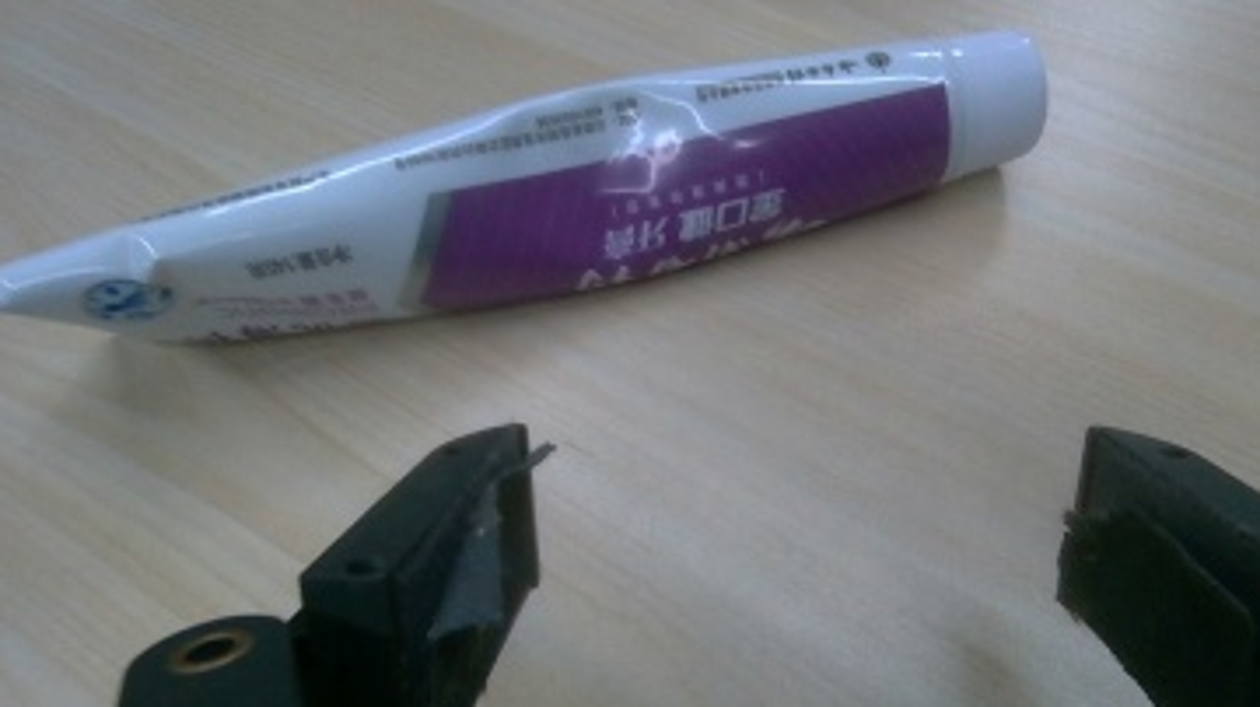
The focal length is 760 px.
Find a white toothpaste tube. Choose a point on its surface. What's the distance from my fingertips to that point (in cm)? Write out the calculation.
Where the fingertips would meet: at (793, 475), depth ~ 11.2 cm
White toothpaste tube: at (614, 180), depth ~ 14.4 cm
Ahead = object depth - fingertip depth = 14.4 - 11.2 = 3.2 cm
Right of the fingertips ~ -3.1 cm
Down from the fingertips ~ -5.4 cm
Straight-line distance = sqrt(ahead**2 + right**2 + down**2) = sqrt(3.2**2 + (-3.1)**2 + (-5.4)**2) = 7.0 cm
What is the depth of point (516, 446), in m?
0.09
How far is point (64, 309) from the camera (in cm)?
12.2
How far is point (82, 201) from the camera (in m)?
0.18
